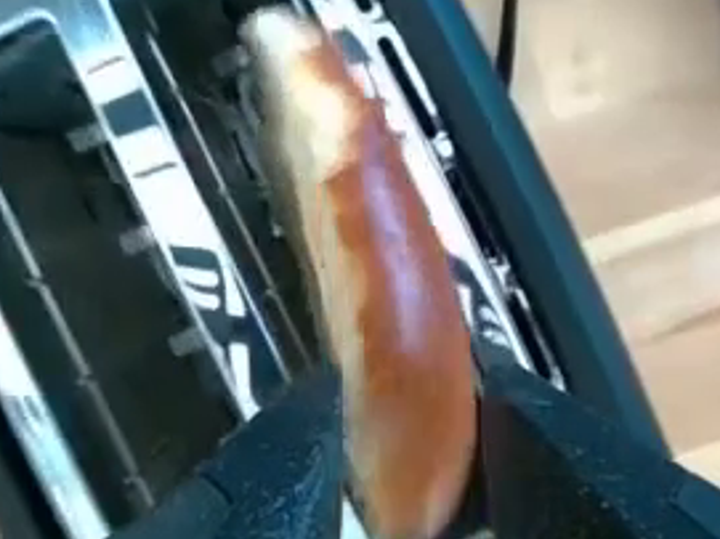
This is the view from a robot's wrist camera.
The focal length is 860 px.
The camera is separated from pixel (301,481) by 7.3cm.
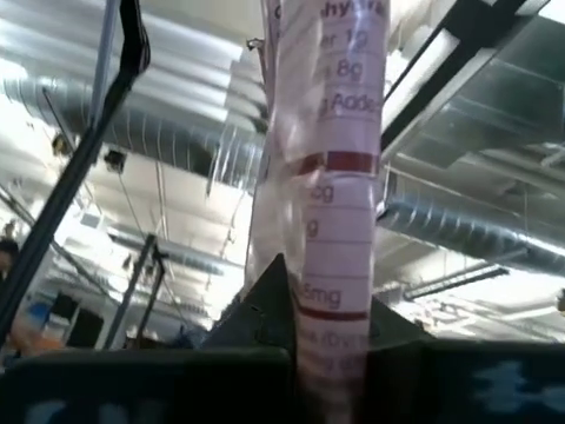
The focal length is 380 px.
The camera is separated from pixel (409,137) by 248.5cm.
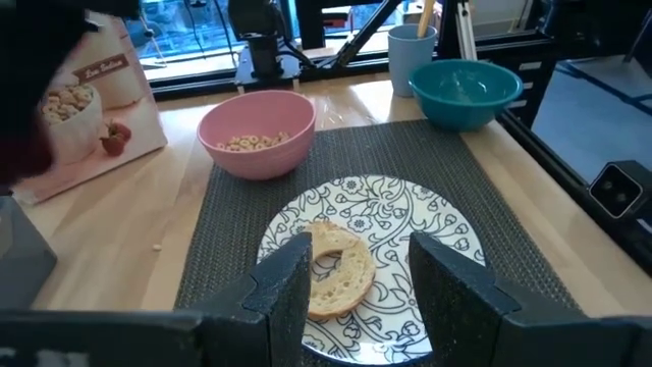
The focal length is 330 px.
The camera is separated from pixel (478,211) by 36.7cm.
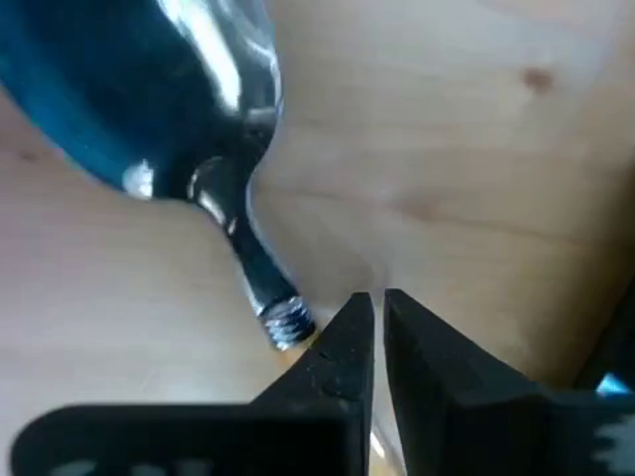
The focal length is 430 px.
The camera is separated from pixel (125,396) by 11.2cm.
